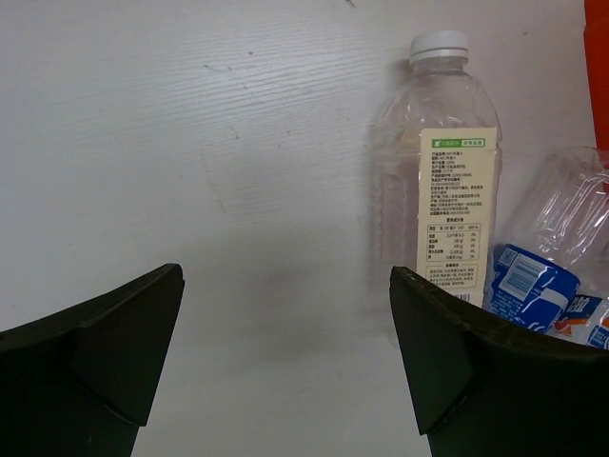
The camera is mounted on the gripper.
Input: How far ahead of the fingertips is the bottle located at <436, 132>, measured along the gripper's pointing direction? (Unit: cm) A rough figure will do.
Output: 12 cm
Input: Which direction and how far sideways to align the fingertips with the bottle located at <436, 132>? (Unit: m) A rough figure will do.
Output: right by 0.09 m
